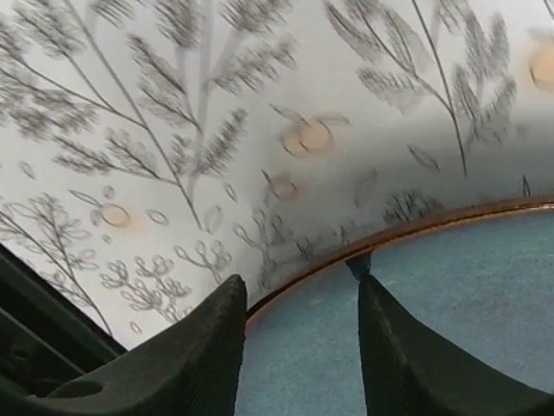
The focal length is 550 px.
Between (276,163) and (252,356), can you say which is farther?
(252,356)

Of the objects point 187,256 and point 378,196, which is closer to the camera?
point 378,196

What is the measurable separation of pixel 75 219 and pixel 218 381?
9.7 centimetres

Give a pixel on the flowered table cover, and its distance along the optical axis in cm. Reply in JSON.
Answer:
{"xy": [277, 40], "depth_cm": 12.9}

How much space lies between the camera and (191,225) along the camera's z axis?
0.568 ft

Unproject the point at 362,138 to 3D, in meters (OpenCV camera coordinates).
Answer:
(0.022, -0.018, 0.144)

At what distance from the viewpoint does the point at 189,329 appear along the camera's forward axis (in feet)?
0.332

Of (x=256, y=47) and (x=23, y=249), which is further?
(x=23, y=249)

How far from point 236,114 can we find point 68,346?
134 mm

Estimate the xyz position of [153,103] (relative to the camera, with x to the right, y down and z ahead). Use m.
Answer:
(-0.032, -0.027, 0.145)

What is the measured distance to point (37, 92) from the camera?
0.147 metres

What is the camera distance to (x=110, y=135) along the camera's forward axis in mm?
153

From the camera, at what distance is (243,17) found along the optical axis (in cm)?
12.6

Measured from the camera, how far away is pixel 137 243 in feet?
0.596

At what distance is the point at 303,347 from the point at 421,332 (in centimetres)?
9.5

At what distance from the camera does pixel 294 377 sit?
200 mm

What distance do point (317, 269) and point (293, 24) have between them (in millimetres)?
69

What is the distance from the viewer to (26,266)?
19.6cm
